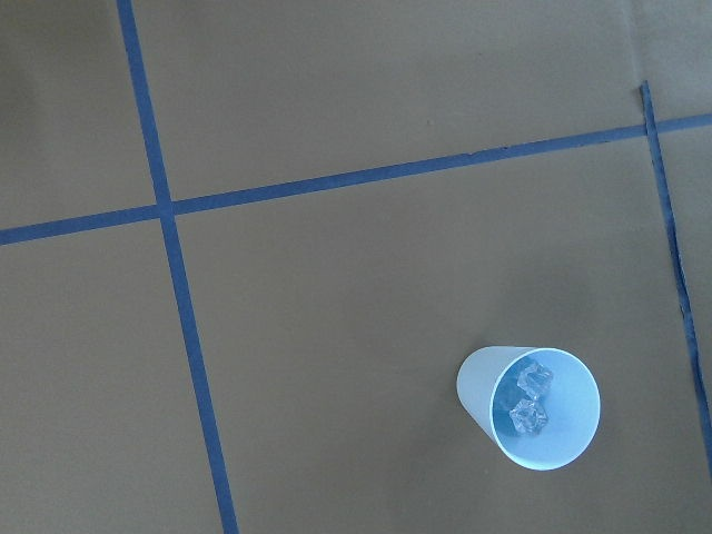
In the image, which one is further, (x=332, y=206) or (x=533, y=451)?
(x=332, y=206)

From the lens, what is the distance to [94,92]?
358 mm

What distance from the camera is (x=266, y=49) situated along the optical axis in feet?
1.247

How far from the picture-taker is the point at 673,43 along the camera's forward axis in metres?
0.443

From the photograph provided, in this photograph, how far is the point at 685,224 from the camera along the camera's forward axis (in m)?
0.442

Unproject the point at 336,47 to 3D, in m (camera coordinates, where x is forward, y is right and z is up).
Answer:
(0.390, -0.015, 0.168)

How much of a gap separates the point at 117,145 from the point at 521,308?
325mm

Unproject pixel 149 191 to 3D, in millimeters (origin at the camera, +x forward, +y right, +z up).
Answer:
(364, -145, 55)

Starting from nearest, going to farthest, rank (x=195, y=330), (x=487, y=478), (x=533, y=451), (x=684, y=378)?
(x=533, y=451)
(x=195, y=330)
(x=487, y=478)
(x=684, y=378)

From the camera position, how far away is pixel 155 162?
1.197 feet

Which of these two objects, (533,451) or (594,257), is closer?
(533,451)

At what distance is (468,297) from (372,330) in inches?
3.20

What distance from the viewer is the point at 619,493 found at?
426 millimetres

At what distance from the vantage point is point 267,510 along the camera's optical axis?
1.230ft

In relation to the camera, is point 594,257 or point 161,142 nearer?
point 161,142

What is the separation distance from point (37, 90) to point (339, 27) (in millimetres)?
218

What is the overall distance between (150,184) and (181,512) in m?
0.232

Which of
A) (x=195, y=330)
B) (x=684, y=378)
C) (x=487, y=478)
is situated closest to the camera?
(x=195, y=330)

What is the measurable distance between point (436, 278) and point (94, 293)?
247 mm

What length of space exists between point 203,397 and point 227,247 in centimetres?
10.8

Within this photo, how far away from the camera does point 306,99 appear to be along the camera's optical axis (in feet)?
1.263

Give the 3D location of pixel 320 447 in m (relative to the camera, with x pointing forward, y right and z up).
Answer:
(0.383, -0.026, -0.131)

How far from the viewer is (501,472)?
0.408 meters
